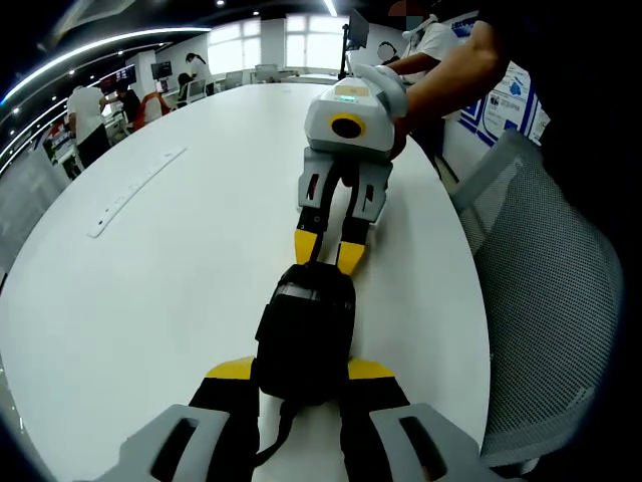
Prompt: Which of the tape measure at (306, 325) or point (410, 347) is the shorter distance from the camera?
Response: tape measure at (306, 325)

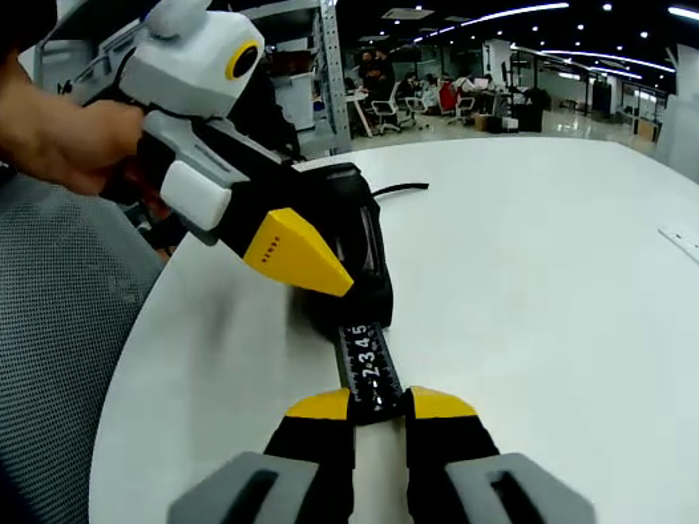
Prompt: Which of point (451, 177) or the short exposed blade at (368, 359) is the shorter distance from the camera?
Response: short exposed blade at (368, 359)

